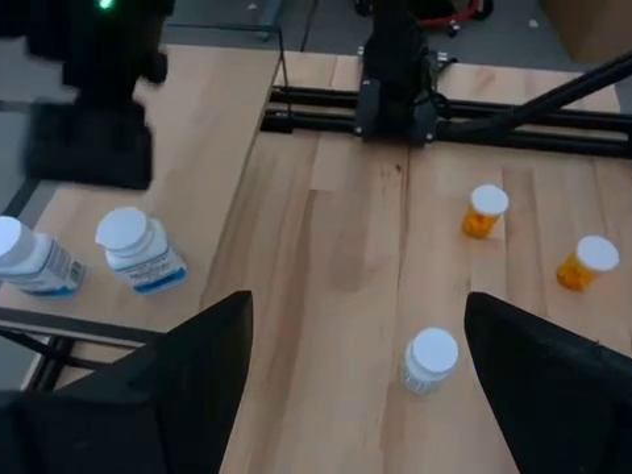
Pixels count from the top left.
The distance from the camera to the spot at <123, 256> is 322 mm.
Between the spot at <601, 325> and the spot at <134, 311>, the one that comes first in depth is the spot at <134, 311>.
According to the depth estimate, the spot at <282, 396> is 485 mm from the camera.
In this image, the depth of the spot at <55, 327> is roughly 352 mm.
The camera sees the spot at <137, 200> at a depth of 450 mm.
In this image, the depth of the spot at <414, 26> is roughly 515 mm.
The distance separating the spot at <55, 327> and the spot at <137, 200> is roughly 151 mm.
